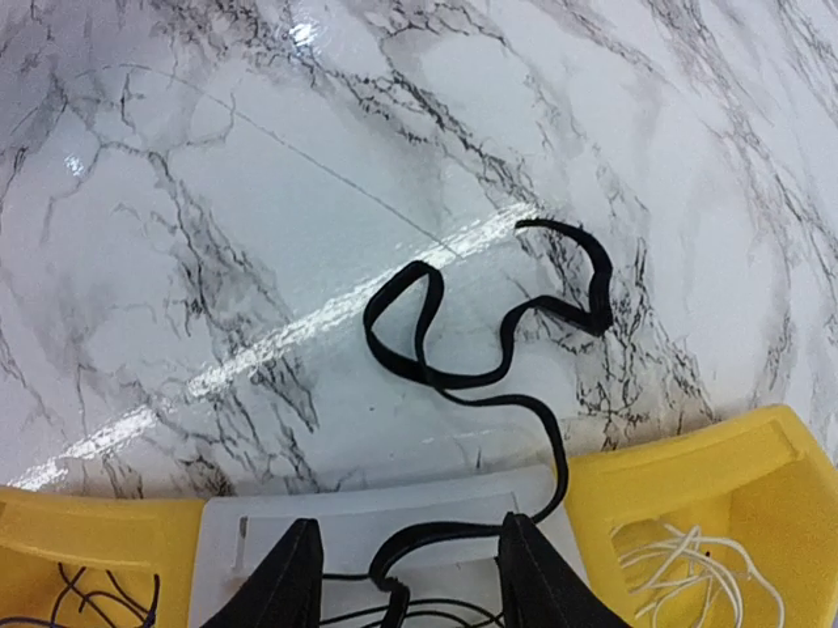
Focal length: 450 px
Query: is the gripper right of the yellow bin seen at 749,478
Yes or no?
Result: No
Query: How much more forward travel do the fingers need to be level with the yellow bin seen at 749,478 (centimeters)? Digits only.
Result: 2.7
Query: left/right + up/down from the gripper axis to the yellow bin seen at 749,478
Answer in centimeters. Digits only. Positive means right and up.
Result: 13.0, -2.7
